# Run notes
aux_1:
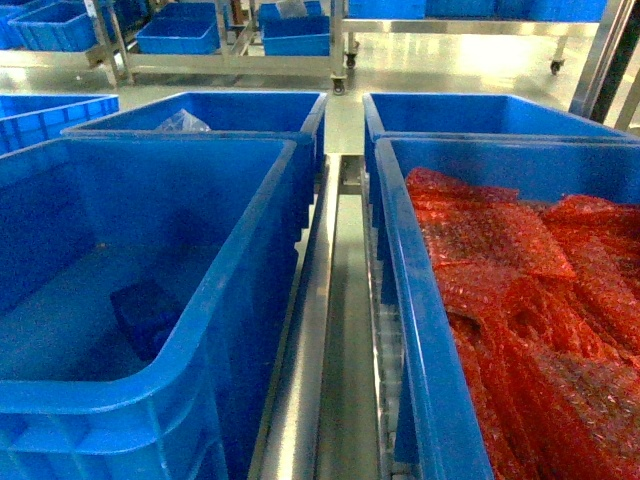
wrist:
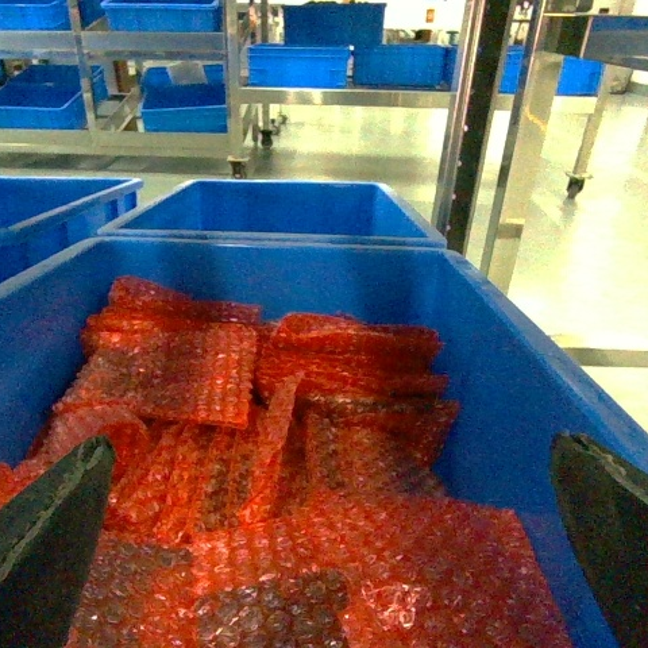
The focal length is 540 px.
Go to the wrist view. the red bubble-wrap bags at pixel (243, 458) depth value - 33.3 cm
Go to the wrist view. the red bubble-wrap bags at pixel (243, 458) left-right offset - 3.4 cm left
